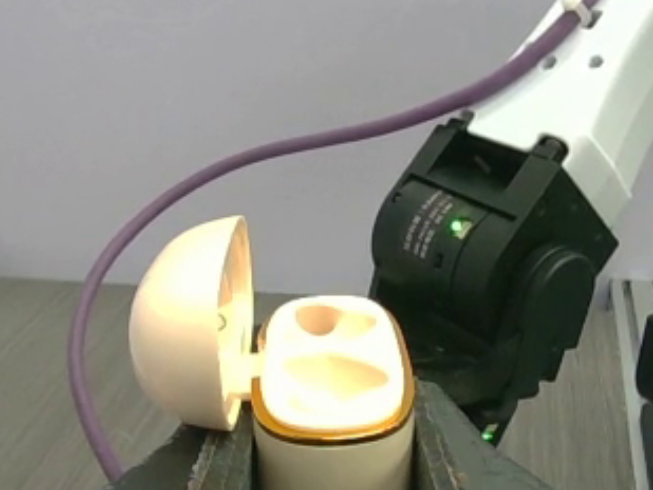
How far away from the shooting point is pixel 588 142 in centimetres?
29.7

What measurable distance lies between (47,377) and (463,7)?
488mm

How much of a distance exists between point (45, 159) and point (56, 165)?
13mm

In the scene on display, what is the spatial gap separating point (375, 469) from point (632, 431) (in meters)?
0.561

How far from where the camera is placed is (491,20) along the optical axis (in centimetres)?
72.8

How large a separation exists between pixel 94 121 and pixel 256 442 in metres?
0.797

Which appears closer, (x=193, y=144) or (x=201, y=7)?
(x=201, y=7)

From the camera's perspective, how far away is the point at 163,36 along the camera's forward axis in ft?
2.647

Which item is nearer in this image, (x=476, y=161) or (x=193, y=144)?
(x=476, y=161)

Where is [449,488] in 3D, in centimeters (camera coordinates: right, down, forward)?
(1.4, 2.7, 9.1)

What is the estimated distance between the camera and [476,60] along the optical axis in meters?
0.744

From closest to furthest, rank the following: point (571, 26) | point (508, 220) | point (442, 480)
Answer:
point (442, 480) → point (508, 220) → point (571, 26)

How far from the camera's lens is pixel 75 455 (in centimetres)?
63.1

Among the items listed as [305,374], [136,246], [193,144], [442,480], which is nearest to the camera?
[442,480]

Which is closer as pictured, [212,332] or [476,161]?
[212,332]

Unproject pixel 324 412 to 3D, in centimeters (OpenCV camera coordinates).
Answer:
(0.0, 2.2, 10.9)

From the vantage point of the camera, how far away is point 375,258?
0.334 meters

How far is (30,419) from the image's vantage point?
2.227ft

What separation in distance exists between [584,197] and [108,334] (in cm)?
59.0

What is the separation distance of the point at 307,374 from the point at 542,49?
0.780ft

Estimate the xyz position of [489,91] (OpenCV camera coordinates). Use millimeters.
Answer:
(64, -60, 326)

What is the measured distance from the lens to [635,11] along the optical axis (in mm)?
307

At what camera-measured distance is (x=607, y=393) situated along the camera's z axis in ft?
2.152
